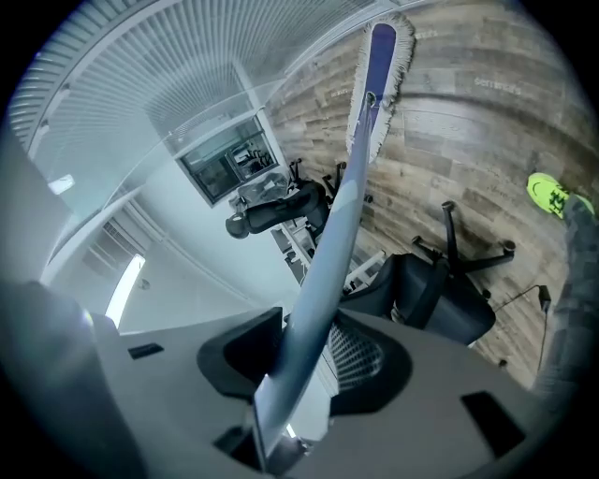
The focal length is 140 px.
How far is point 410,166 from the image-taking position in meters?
0.695

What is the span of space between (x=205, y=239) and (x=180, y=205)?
3.022 ft

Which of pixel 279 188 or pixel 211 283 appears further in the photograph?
pixel 211 283

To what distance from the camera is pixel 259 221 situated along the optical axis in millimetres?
1092

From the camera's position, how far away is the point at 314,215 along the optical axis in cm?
123.9

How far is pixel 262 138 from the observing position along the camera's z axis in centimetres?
262.5

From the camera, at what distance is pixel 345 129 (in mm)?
967

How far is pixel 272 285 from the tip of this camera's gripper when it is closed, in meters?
4.847

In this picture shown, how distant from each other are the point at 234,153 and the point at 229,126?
0.569 m

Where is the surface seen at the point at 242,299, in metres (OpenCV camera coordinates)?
(-1.954, 1.896, 4.204)

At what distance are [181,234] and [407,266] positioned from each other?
3.692 meters

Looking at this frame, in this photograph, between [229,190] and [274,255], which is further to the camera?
[274,255]

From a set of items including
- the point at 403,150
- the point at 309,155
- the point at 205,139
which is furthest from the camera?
the point at 205,139

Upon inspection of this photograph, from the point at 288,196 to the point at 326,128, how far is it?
791mm

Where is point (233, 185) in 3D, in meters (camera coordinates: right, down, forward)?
(-1.564, -1.261, 2.872)

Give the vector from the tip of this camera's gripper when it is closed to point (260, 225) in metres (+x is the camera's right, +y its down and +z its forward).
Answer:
(-0.309, -0.170, 0.919)

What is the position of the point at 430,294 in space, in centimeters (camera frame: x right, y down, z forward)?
(42.4, 17.5, 35.7)

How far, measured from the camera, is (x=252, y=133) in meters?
2.473

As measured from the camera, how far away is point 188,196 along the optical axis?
2.262 metres

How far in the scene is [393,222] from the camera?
3.663ft

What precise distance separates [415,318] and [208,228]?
11.401 feet

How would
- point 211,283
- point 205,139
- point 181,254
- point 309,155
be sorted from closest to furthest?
point 309,155, point 205,139, point 181,254, point 211,283

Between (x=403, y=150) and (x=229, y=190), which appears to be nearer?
(x=403, y=150)

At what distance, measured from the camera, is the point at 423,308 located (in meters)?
0.341

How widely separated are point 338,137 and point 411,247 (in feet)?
3.876

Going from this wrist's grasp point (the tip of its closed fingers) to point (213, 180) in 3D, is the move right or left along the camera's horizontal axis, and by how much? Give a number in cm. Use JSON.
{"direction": "left", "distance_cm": 191.0}

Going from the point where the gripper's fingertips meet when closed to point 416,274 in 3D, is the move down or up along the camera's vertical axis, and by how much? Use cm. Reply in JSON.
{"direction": "down", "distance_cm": 8.7}
